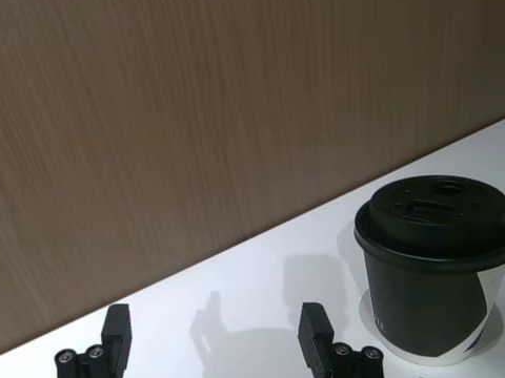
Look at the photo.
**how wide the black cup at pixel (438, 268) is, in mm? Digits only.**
86

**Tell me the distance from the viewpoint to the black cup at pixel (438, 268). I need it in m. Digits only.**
0.216

